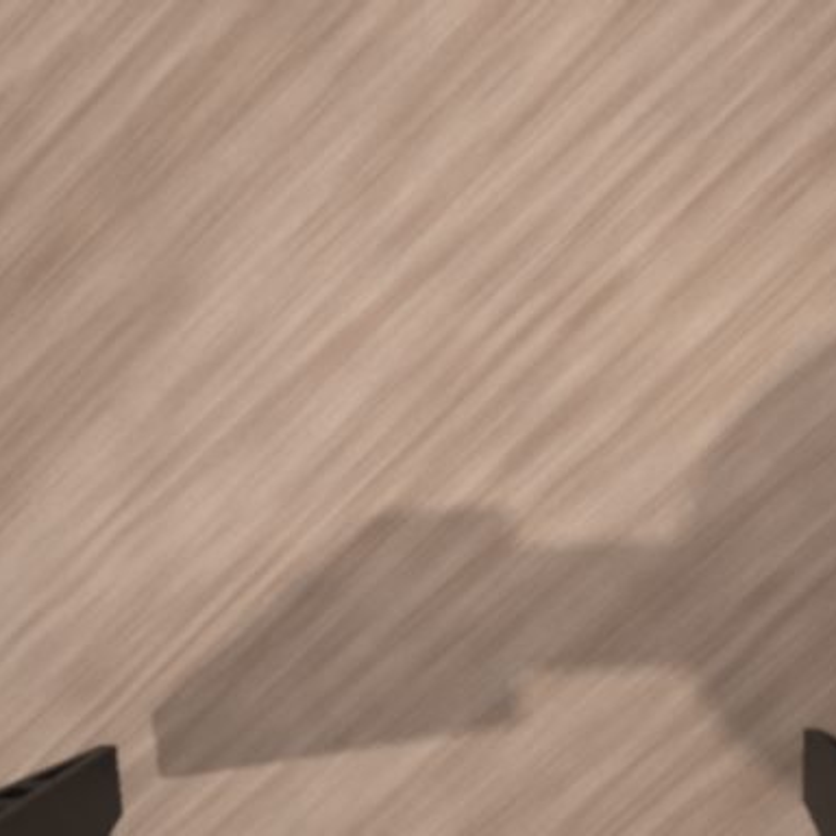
Of pixel 665,501 and pixel 793,118, the one with less distance to the fingertips is pixel 665,501.
The side-to-side move that centers the gripper on pixel 739,728 is 42 millimeters to the right.
The up/down offset of pixel 739,728 from the tool axis, in the gripper's own frame, is 3 millimeters up.
The forward offset of pixel 739,728 from the gripper's fingertips along the approach axis is 7 millimeters.
